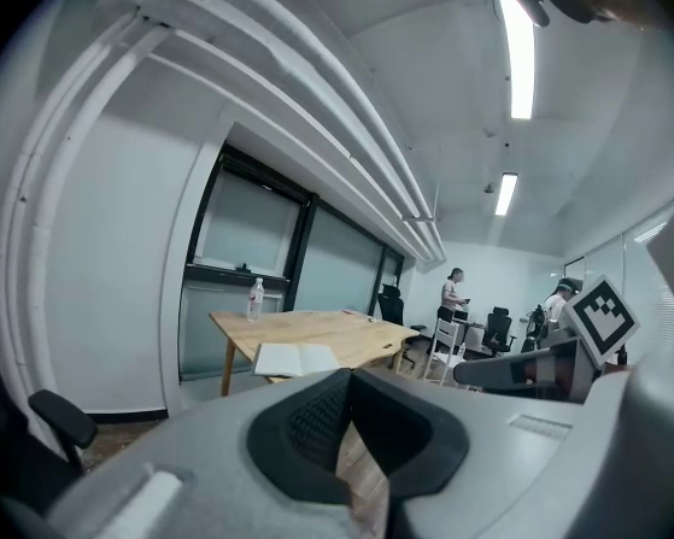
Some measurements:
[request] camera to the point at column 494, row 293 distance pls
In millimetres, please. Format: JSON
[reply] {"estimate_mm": 3198}
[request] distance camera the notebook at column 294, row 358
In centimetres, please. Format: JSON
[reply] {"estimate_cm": 60.6}
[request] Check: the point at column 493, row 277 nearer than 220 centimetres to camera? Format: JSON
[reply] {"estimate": false}
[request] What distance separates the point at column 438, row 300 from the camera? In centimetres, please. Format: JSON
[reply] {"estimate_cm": 389.8}
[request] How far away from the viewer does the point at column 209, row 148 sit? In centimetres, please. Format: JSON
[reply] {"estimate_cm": 76.6}
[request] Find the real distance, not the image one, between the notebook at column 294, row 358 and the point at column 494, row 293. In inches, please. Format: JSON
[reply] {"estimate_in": 176.1}
